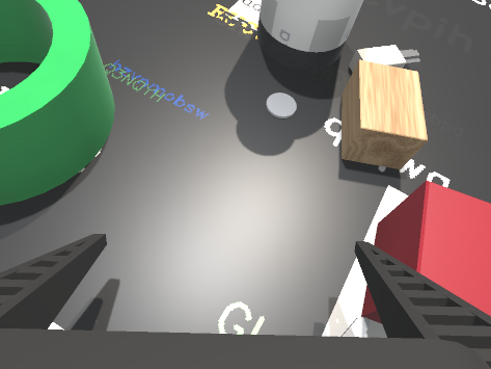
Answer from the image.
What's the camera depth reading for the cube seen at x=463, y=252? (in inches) 5.2 inches.
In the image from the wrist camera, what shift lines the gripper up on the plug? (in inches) 3.6 inches right / 2.6 inches up.
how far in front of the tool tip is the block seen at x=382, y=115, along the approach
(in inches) 2.6 inches.
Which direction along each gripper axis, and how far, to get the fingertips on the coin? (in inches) 0.9 inches right / 1.6 inches up / 3.9 inches forward.
